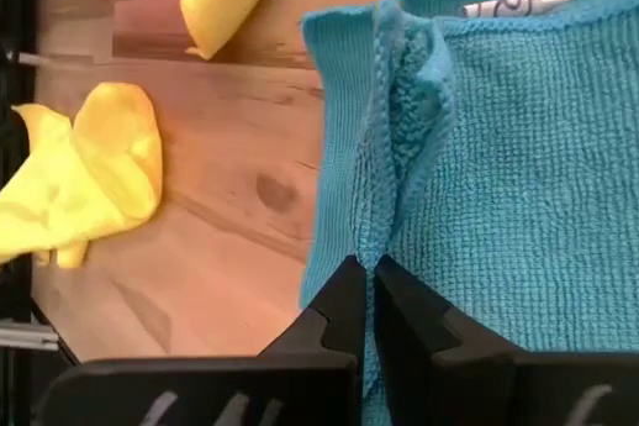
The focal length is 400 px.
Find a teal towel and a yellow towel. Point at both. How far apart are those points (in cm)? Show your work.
Teal towel: pixel (521, 167), depth ≈ 12.7 cm
Yellow towel: pixel (80, 195), depth ≈ 35.6 cm
Gap in the image plane ≈ 28.6 cm
Depth gap = 35.6 - 12.7 = 22.9 cm
Distance = √(gap in the image plane² + depth gap²) = √(28.6² + 22.9²) = 36.6 cm
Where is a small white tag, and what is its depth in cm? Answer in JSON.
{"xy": [524, 5], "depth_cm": 12.9}
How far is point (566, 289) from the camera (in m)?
0.12
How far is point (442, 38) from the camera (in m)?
0.13
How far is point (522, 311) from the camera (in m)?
0.12
